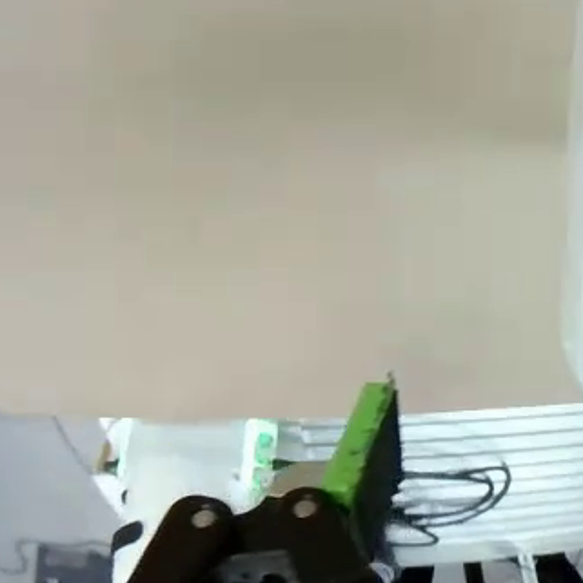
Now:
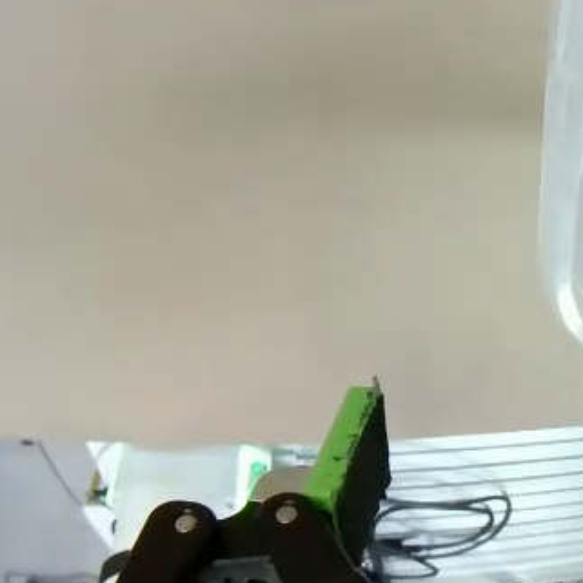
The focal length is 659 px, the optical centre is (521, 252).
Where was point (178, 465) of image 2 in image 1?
[188, 438]
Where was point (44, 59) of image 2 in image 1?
[53, 56]
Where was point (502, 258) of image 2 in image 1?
[499, 244]
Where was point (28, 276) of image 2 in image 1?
[41, 263]
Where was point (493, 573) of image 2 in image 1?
[493, 541]
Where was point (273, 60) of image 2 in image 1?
[276, 57]
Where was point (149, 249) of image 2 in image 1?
[159, 236]
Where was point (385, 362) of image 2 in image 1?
[387, 342]
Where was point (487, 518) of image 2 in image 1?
[487, 488]
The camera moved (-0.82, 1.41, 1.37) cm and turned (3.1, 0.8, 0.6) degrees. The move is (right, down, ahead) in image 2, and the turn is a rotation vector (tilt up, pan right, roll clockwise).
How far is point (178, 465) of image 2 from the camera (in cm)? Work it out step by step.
Same point in image 1: (188, 438)
Lens distortion: too large to triangulate
Depth: about 54.3 cm
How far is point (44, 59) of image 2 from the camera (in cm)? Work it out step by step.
Same point in image 1: (53, 56)
Lens distortion: too large to triangulate
Depth: about 28.6 cm
